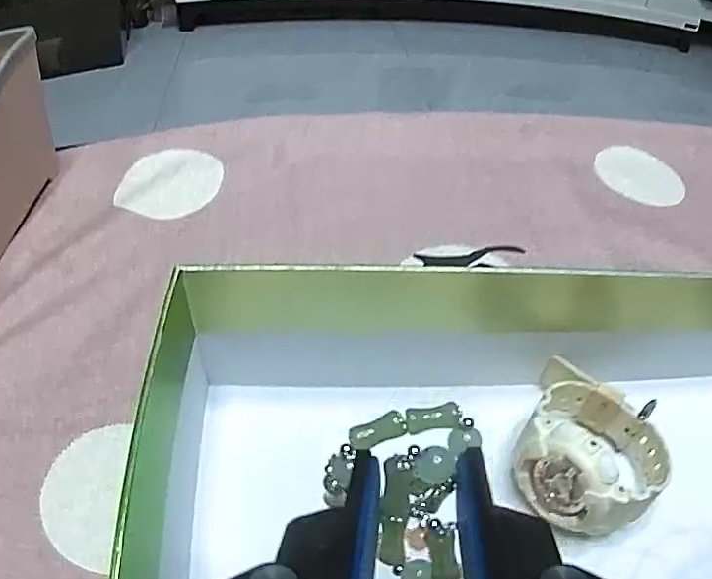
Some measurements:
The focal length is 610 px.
Can you see whether the surface at (x=666, y=12) or the surface at (x=72, y=78) is farther from the camera? Reply in plain English.
From the camera's viewpoint, the farther of the surface at (x=666, y=12) and the surface at (x=72, y=78) is the surface at (x=666, y=12).
i need the depth for the surface at (x=670, y=75)
Reply in plain English.
The range from the camera to the surface at (x=670, y=75) is 1.61 metres.
Find the depth of the surface at (x=384, y=392). Reply in plain English.
Measured from the camera, the surface at (x=384, y=392) is 0.26 metres away.
Is the surface at (x=227, y=145) in excess of 0.7 metres from the lens? Return a boolean.
false
Find the depth of the surface at (x=285, y=98). Reply in plain English.
From where the picture was taken, the surface at (x=285, y=98) is about 1.33 metres away.
The surface at (x=227, y=145) and the surface at (x=666, y=12): distance? Reply in plain English.
The estimated distance from the surface at (x=666, y=12) to the surface at (x=227, y=145) is 1.86 metres.
how far away is the surface at (x=400, y=224) from the camera in this shot
Reply in plain English.
The z-distance from the camera to the surface at (x=400, y=224) is 0.35 metres.
